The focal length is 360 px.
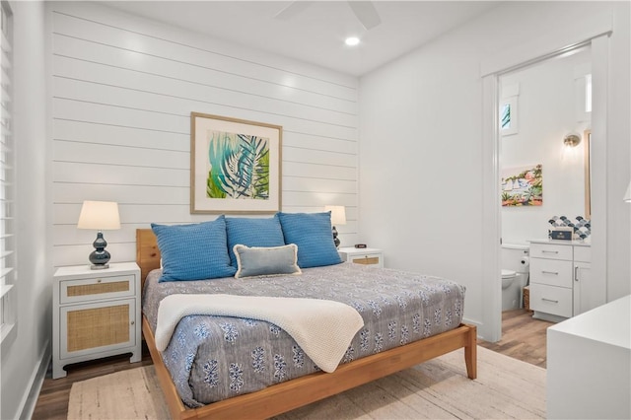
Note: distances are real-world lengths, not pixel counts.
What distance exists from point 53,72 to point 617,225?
4.25 meters

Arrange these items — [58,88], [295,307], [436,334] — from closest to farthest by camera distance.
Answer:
[295,307] < [436,334] < [58,88]

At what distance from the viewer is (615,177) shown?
2.35 meters

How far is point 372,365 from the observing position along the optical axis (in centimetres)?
194

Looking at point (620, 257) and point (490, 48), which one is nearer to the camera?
point (620, 257)

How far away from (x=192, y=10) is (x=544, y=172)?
4.27 m

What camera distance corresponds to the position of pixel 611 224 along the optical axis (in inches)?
93.1

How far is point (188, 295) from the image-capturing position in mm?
2078

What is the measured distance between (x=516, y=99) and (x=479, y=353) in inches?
135

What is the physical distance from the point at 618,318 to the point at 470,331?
0.92 m

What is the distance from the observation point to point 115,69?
10.2ft

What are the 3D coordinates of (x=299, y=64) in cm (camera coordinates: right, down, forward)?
(-19, -167, 412)

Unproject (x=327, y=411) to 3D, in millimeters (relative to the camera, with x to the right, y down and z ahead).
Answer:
(69, 1121, 1999)

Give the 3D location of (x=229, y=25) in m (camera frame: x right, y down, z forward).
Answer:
(-0.81, -1.73, 3.36)

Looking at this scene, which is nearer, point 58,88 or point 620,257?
point 620,257

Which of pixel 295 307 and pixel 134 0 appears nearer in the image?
pixel 295 307

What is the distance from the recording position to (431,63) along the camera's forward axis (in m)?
3.65

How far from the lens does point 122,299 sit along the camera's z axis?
266cm

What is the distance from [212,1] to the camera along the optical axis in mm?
2990

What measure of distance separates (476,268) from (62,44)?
3968mm

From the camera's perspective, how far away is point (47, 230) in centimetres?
282

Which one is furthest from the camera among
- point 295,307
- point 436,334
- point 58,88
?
point 58,88

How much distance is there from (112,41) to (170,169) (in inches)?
45.8
